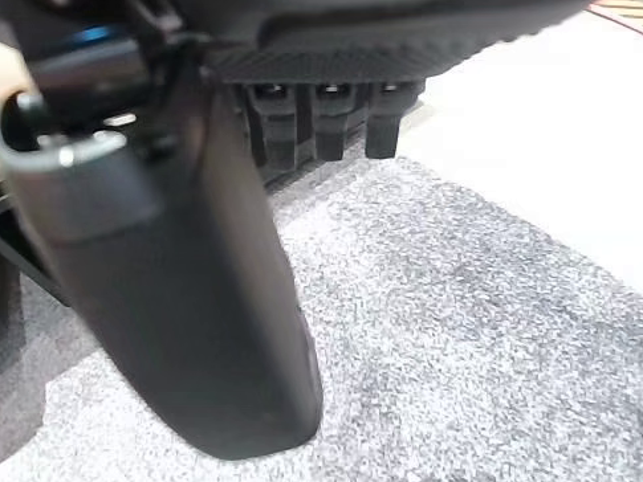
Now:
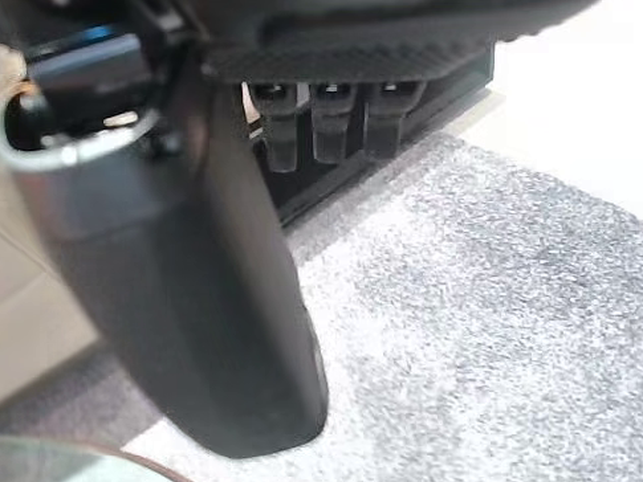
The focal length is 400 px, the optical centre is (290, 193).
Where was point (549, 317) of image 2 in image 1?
[460, 337]
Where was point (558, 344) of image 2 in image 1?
[467, 367]
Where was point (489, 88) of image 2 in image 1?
[422, 100]
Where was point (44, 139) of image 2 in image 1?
on the gripper
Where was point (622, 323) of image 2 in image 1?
[531, 347]
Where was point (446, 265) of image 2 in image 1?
[363, 278]
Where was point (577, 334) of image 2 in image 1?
[487, 356]
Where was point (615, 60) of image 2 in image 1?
[541, 83]
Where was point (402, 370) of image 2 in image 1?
hidden
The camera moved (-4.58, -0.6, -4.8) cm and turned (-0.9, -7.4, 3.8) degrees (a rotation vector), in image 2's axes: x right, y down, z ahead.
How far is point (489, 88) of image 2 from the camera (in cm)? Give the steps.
Match in image 1: (422, 100)
Lens distortion: small
With the camera's turn undone = (422, 100) rotated by (0.9, 7.4, -3.8) degrees = (476, 77)
Shift in x = 476 - 489 = -13 px
Pixels from centre = 476 - 290 = 186 px
Depth = (focal length * move right - pixels from centre * move ahead) / shift = (400 * (-4.58) - 186 * (-4.8)) / (-13) = (-1832 - (-892.8)) / (-13) = -939.2 / (-13) = 72.2 cm
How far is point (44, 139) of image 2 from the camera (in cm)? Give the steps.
Match in image 1: it moves with the camera, so can't triangulate
Depth ~ 6.4 cm
